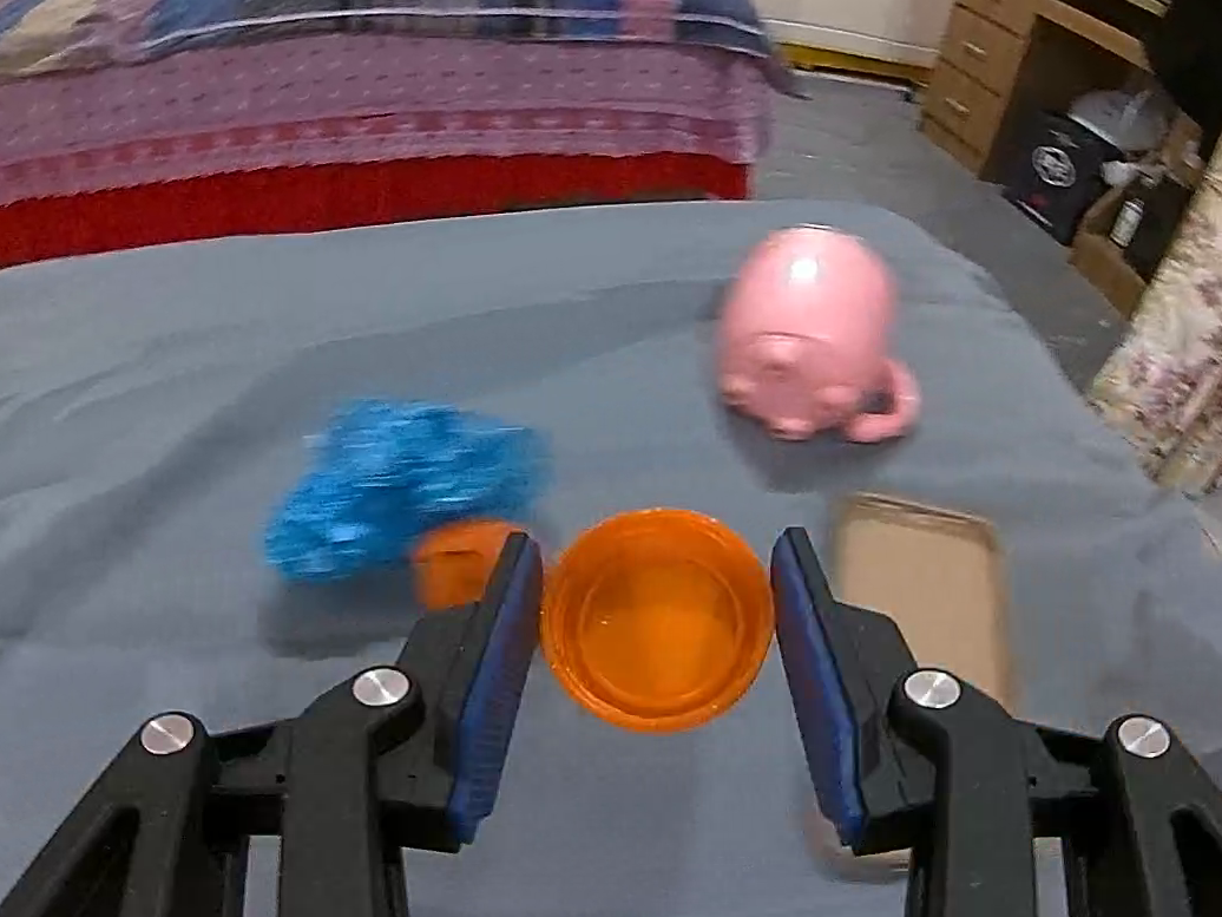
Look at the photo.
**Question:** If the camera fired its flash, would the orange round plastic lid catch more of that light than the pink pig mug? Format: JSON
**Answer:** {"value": "yes"}

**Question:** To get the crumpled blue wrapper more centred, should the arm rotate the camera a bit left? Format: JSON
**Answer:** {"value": "yes"}

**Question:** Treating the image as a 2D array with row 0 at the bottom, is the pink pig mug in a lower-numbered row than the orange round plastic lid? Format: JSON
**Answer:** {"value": "no"}

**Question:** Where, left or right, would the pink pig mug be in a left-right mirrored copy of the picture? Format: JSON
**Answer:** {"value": "left"}

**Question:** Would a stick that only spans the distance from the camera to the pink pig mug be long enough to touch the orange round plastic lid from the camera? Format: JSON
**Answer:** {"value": "yes"}

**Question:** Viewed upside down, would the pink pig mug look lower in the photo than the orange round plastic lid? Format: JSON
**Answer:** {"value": "yes"}

